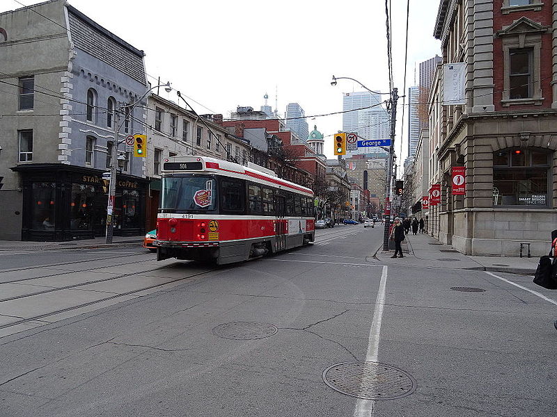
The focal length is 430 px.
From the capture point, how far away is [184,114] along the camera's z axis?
121 feet

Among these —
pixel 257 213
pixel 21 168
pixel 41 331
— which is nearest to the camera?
pixel 41 331

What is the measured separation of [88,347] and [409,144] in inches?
2427

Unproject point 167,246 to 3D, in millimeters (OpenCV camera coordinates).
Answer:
(-3357, 1147, 12953)

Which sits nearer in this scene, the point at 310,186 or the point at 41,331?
the point at 41,331

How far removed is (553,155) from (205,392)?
69.0ft

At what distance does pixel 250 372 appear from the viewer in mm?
4969

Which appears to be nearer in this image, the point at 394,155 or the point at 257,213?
the point at 257,213

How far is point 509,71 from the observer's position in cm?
2064

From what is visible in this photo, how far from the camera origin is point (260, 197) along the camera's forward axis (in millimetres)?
16531

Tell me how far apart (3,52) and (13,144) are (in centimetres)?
611

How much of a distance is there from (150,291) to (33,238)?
19605 millimetres

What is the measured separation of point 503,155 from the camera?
20984mm

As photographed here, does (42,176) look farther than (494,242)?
Yes

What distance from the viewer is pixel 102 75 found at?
2866cm

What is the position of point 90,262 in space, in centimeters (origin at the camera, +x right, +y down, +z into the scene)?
(-654, 188, 1489)

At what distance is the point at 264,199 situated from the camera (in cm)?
1702

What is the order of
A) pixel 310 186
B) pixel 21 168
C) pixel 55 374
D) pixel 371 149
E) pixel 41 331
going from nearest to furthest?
pixel 55 374, pixel 41 331, pixel 21 168, pixel 371 149, pixel 310 186

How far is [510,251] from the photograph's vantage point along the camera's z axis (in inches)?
797

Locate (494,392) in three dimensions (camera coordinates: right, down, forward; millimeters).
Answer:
(2264, 1929, 4488)

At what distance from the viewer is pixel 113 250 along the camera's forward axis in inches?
819

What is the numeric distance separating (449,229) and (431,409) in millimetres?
26950

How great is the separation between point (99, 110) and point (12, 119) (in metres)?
5.08
